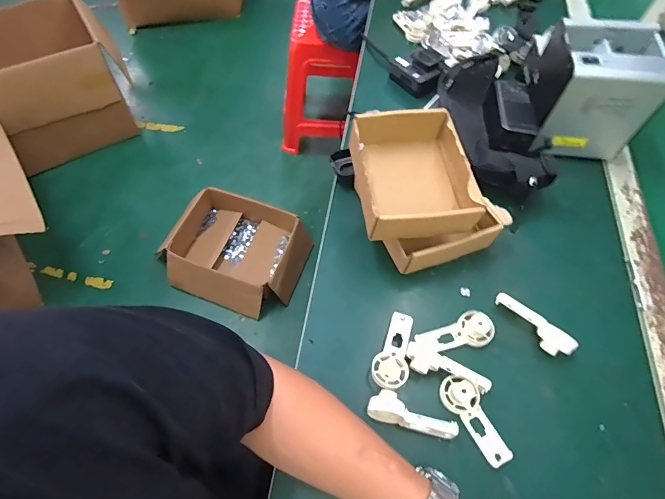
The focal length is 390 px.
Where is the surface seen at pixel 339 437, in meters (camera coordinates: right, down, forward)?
(0.005, 0.174, 0.363)

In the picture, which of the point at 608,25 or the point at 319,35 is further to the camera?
the point at 319,35

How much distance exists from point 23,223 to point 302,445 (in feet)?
3.323

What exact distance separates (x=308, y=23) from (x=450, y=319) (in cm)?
124.0

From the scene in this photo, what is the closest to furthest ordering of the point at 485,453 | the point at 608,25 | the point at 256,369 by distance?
the point at 256,369 < the point at 485,453 < the point at 608,25

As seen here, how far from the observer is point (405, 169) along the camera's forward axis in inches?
21.79

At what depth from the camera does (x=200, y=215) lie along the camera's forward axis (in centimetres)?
132.9

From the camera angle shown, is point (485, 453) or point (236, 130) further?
point (236, 130)

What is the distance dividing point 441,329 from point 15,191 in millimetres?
1129

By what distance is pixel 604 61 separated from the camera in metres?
0.534

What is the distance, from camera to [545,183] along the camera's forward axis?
569 mm

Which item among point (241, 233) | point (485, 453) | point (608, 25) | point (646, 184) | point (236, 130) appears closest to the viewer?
point (485, 453)

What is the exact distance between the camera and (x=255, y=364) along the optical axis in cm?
38.3

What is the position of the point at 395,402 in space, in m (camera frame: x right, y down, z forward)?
(0.067, 0.166, 0.433)

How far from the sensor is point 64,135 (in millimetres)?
1375

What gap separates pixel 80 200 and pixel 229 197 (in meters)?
0.578

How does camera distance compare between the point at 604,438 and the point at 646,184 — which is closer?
the point at 604,438

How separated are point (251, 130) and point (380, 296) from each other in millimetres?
1441

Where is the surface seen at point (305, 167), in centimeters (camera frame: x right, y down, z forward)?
(-11.4, -33.4, 158.3)

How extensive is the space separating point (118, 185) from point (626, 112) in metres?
1.513

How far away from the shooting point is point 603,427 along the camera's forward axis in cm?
44.8

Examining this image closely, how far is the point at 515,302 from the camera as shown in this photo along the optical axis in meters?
0.499

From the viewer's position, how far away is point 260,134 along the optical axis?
1732 mm
